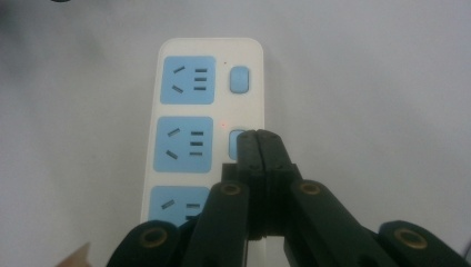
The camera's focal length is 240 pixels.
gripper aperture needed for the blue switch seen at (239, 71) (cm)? 1.1 centimeters
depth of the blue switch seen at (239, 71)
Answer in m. 0.154 meters
